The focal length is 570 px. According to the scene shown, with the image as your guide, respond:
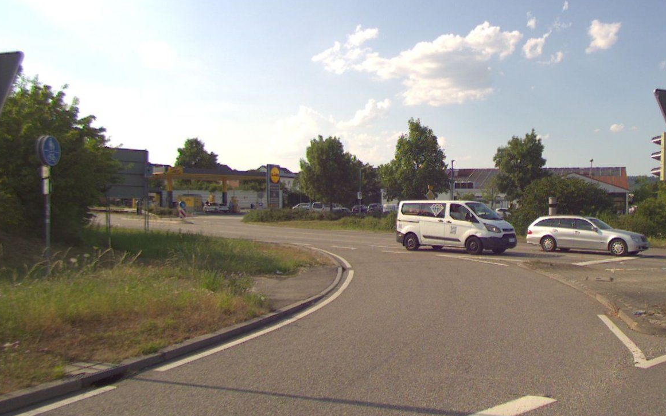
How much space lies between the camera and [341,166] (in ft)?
183

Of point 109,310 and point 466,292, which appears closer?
point 109,310

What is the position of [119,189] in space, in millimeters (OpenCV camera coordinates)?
(-10991, -899, 31533)

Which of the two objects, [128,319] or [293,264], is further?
[293,264]

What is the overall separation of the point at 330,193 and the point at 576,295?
45.7 metres

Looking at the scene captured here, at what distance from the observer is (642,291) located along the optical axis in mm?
9344

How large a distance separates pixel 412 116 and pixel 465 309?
44.8m

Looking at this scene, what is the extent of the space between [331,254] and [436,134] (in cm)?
3542

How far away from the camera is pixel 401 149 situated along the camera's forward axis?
171ft

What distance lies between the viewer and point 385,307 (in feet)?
30.1

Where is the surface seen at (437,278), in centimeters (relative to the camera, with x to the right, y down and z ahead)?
(247, 158, 1305)

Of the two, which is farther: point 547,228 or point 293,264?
point 547,228

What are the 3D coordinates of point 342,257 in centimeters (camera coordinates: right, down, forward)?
(37, 155, 1860)

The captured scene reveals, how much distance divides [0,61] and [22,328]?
2.80m

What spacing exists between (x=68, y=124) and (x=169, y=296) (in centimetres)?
1353

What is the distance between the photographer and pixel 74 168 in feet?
62.8

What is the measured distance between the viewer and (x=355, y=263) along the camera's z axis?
17.0 metres

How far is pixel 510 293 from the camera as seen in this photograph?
10289 mm

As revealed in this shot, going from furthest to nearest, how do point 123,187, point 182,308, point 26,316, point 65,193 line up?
point 123,187, point 65,193, point 182,308, point 26,316

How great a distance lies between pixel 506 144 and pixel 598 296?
4226 centimetres

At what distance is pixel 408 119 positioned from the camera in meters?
53.5

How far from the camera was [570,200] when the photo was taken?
34.8m

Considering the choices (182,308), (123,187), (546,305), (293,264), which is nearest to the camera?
(182,308)
